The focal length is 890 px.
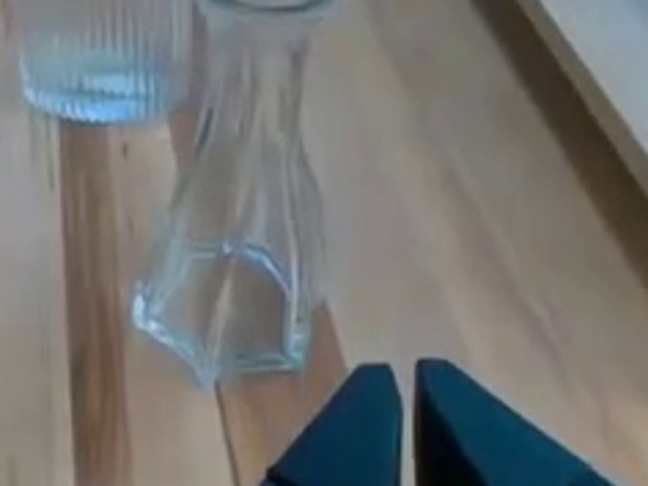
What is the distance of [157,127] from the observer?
14.38 inches

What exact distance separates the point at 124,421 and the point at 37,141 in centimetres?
13.5

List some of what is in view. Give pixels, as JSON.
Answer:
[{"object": "ribbed clear glass vase", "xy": [97, 28]}]

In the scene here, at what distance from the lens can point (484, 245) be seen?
0.343 meters

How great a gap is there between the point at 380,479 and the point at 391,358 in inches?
8.95

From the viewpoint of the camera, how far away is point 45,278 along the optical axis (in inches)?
11.90

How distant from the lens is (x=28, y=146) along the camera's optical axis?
347 mm

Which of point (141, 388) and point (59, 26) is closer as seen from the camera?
point (141, 388)

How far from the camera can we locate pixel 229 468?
0.862ft

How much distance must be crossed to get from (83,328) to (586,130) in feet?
0.787

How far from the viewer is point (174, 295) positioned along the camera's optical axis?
300 mm

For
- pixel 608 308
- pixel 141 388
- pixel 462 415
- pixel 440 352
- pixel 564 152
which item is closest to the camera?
pixel 462 415

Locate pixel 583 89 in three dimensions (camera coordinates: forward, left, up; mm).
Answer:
(359, -104, 62)

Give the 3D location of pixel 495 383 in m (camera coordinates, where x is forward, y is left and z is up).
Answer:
(0.298, -0.057, -0.047)

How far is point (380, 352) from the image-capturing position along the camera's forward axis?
0.300 metres

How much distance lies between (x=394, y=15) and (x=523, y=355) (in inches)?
8.39

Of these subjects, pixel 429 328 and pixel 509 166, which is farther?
pixel 509 166

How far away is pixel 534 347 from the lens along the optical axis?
1.020 ft
